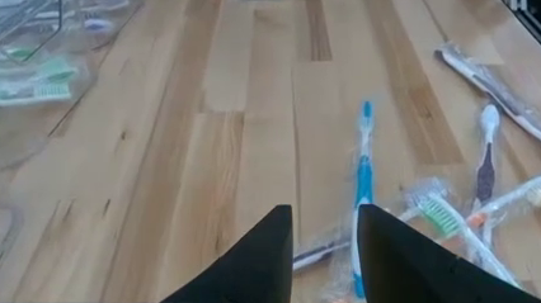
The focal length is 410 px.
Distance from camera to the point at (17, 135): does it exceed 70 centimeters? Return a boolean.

false

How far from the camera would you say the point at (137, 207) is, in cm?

30.0

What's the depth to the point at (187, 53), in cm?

44.7

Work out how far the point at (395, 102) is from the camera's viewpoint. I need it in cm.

37.2

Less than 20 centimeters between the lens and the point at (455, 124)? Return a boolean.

false

